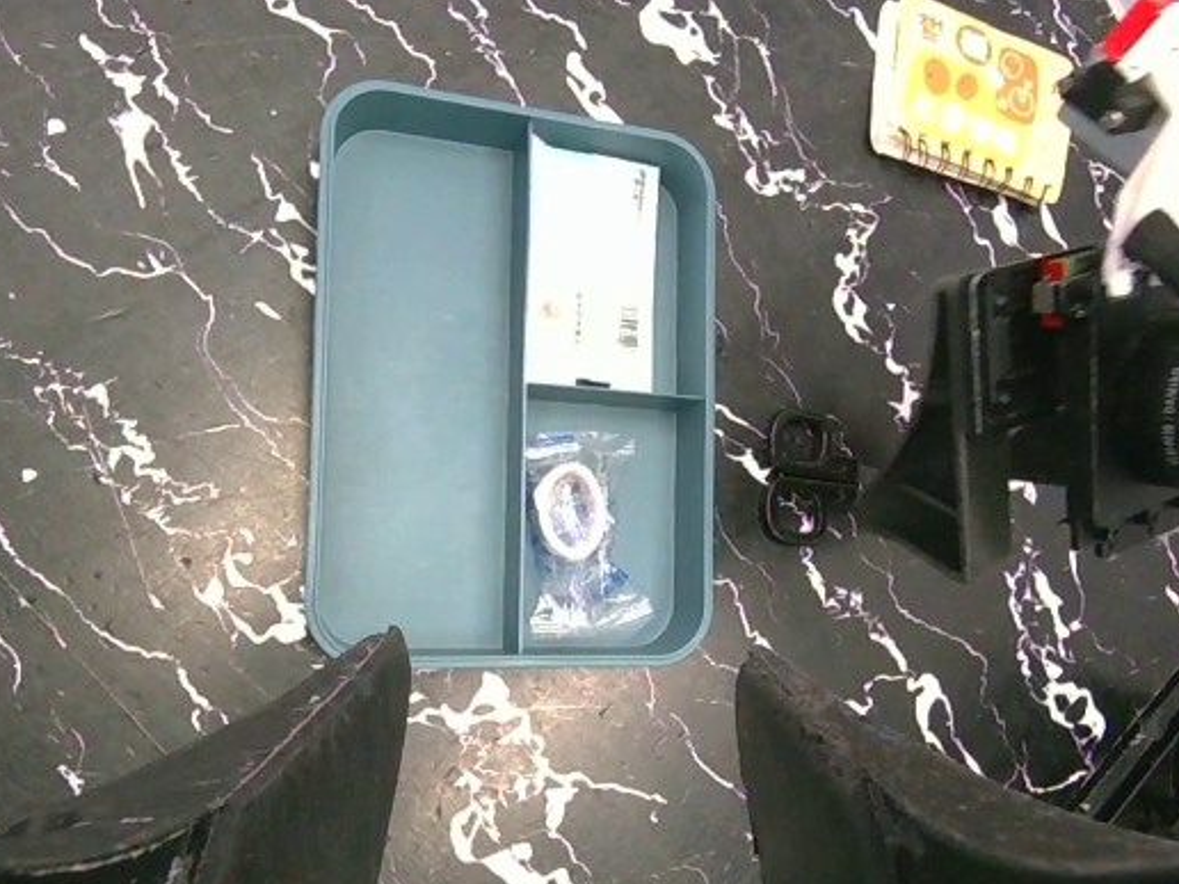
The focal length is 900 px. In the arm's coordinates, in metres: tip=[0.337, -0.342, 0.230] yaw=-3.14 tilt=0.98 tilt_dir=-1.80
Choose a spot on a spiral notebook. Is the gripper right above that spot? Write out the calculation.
Spiral notebook: pixel (967, 101)
Where the gripper would land: (394, 632)
Error right in the picture: about 0.263 m
Error up in the picture: about 0.257 m
Picture right, in the arm's axes = (cos(yaw), sin(yaw)) = (cos(-3.14), sin(-3.14)) = (-1.000, -0.002)
Picture up, in the arm's axes = (-sin(yaw), cos(yaw)) = (0.002, -1.000)
Move = error right * picture right + error up * picture up = 0.263 * (-1.000, -0.002) + 0.257 * (0.002, -1.000) = (-0.262, -0.258) m
Target = tip + move = (0.337, -0.342) + (-0.262, -0.258) = (0.075, -0.600) m
Distance to move = sqrt((-0.262)^2 + (-0.258)^2) = 0.368 m
Lined up (within 0.02 m)? 0.368 >= 0.02, so no
